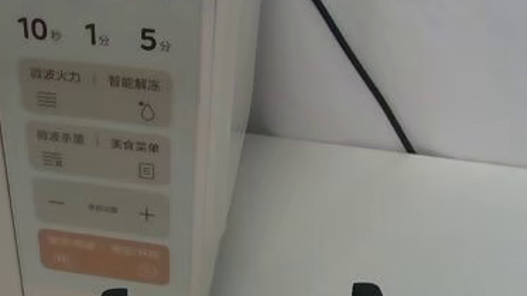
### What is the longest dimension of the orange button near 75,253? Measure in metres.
0.057 metres

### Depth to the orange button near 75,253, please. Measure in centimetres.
24.4 centimetres

